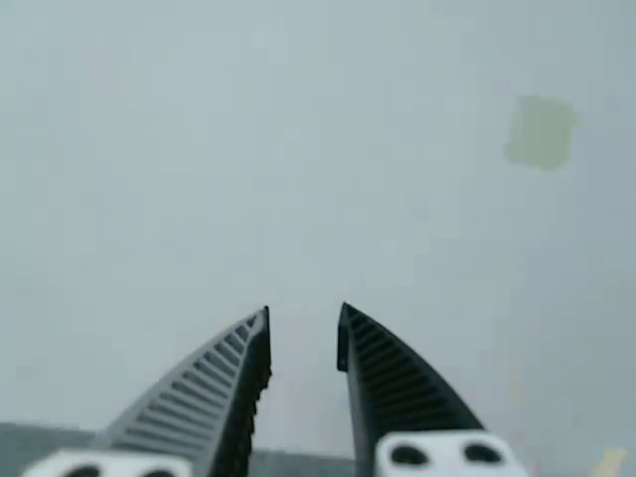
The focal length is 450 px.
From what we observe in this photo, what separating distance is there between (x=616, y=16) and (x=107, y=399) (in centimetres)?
59.5

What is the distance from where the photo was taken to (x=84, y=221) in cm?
41.2

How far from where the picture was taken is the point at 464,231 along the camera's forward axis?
0.420 m

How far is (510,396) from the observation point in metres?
0.478

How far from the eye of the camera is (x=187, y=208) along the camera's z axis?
40.8 cm

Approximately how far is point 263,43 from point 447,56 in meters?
0.150

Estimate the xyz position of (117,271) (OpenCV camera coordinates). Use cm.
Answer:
(-19.2, 2.7, 43.2)

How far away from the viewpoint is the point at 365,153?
402 mm

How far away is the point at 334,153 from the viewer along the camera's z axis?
15.86 inches

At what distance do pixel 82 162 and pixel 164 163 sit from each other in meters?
0.069

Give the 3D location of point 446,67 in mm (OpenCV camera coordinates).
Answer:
(107, -146, 372)

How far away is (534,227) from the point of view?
41.6 centimetres

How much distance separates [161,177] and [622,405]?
52.5cm

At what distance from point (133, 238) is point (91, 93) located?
5.06 inches

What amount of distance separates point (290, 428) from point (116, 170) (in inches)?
12.32

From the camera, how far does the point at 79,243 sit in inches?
16.56

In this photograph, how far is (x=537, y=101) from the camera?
37.9cm

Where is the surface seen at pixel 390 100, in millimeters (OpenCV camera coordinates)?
(62, -122, 385)
